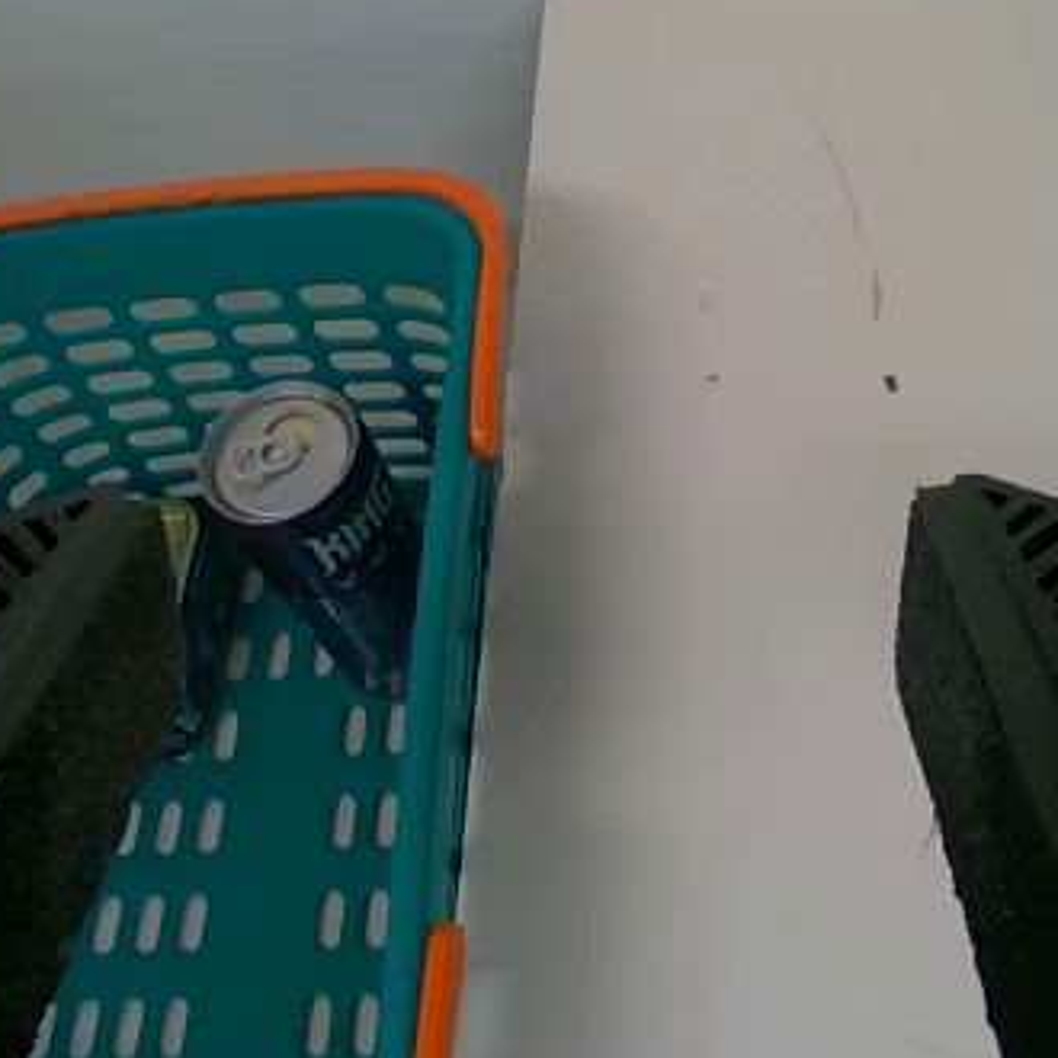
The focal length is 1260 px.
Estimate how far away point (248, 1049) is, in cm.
45.7
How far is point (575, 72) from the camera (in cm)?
50.9
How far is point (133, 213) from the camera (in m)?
0.448
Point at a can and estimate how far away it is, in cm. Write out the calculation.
Pixel: (296, 485)
Endpoints: (278, 582), (392, 489)
Apparent size = √((392 - 278)² + (582 - 489)²) = 147 px
True size ≈ 5.0 cm
Distance from the camera = focal length · true size / apparent size = 1260 · 5.0 / 147 = 42.9 cm
